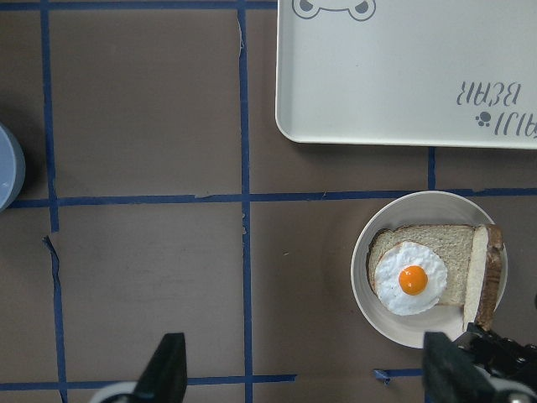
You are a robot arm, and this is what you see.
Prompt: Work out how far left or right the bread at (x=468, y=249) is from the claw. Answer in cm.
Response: In the left-right direction, the bread at (x=468, y=249) is displaced from the claw by 23.6 cm to the right.

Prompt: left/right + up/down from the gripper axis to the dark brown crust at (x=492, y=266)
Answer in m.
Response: To center the dark brown crust at (x=492, y=266) on the tool axis, the gripper moves 0.243 m to the right and 0.049 m down.

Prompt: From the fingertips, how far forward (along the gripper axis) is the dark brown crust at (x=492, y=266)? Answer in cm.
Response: The remaining forward travel before the fingers are even with the dark brown crust at (x=492, y=266) is 28.8 cm.

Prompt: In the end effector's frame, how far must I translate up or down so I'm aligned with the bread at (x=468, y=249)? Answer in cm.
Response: The up/down offset of the bread at (x=468, y=249) from the tool axis, in the gripper's frame, is 3.9 cm down.

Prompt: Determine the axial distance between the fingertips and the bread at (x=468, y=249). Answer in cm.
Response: Projected onto the approach axis, the distance from the fingertips to the bread at (x=468, y=249) comes to 33.2 cm.

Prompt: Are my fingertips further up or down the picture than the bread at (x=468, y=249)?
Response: The fingertips are further down in the picture.

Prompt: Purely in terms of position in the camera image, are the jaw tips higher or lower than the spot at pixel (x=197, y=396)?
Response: In the camera image, the jaw tips appear higher than the spot at pixel (x=197, y=396).

